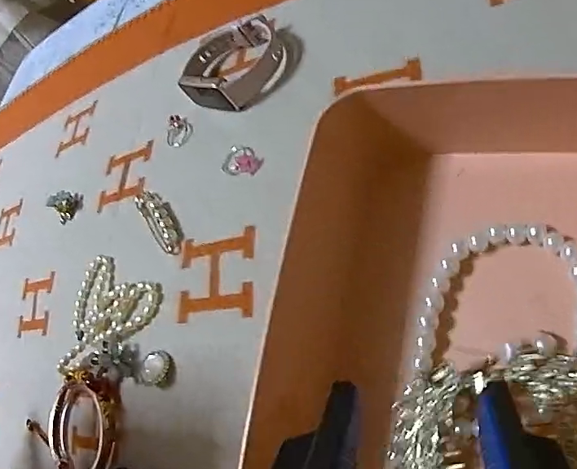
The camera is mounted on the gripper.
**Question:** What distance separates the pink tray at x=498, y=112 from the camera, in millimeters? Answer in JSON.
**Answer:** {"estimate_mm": 163}

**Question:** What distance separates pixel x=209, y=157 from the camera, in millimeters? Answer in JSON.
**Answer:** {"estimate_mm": 277}

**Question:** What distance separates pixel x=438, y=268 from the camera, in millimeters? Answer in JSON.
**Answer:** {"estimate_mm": 177}

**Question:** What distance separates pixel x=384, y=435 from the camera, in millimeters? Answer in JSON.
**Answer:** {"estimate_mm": 164}

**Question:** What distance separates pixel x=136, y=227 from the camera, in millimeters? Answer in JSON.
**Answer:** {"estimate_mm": 287}

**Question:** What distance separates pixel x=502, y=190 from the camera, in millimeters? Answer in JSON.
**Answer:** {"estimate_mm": 178}

